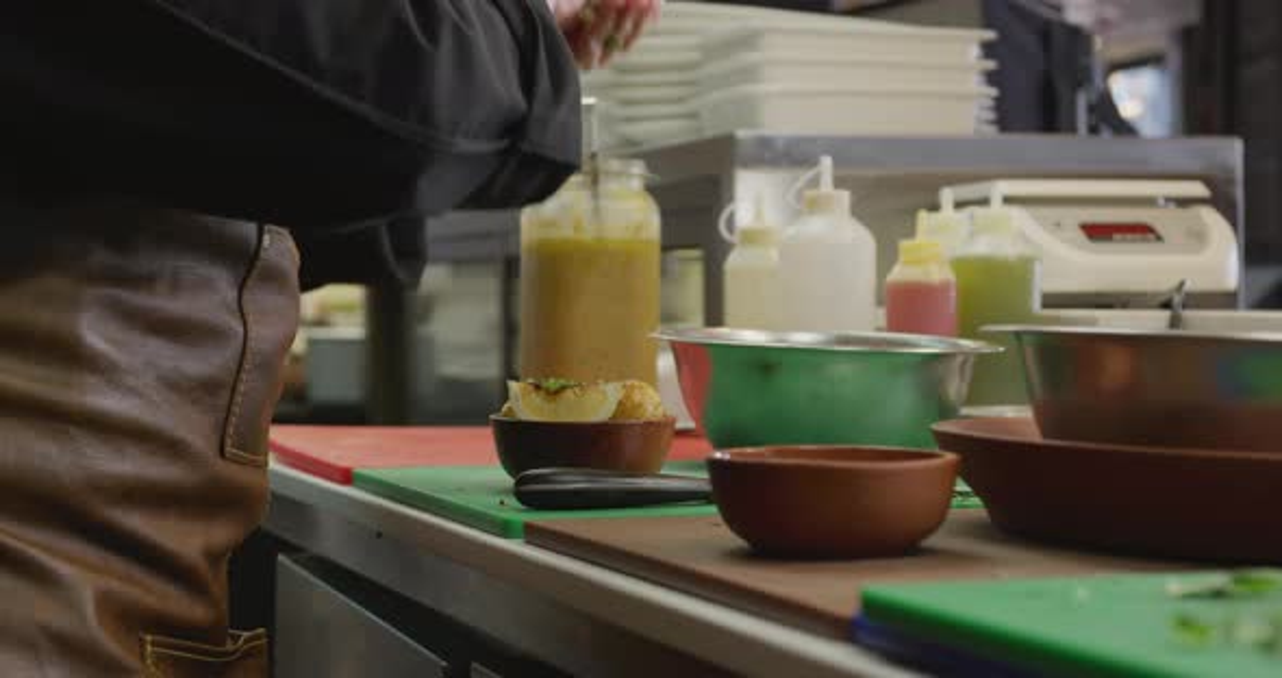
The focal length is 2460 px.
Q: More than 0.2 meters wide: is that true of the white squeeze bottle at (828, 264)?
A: no
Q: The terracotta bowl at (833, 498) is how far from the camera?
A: 1.35 meters
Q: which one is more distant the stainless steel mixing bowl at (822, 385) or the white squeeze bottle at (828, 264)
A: the white squeeze bottle
